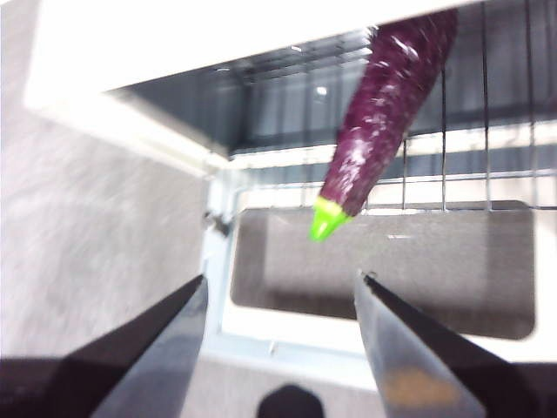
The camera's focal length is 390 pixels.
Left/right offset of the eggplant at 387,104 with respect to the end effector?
Measured left/right from the fingertips, the eggplant at 387,104 sits 0.056m to the right.
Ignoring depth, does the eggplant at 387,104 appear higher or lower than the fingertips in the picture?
The eggplant at 387,104 is higher in the picture.
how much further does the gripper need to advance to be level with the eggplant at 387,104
Ignoring sideways offset, the eggplant at 387,104 is ahead of the fingertips along the gripper's pointing direction by 0.102m.
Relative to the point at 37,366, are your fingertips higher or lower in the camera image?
In the camera image, the fingertips appear higher than the point at 37,366.
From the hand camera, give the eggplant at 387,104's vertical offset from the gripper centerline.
The TCP, moving up or down in the tool frame to center on the eggplant at 387,104, needs to go 0.047m up.
